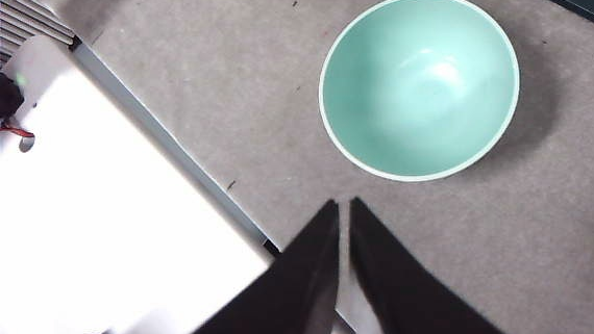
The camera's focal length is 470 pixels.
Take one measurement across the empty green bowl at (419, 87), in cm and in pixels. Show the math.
Physical size ~ 12.3 cm
Endpoints: (319, 87), (519, 87)
Size in pixels = 519 - 319 = 200 px
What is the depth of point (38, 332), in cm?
37.8
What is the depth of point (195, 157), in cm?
38.4
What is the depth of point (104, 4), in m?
0.478
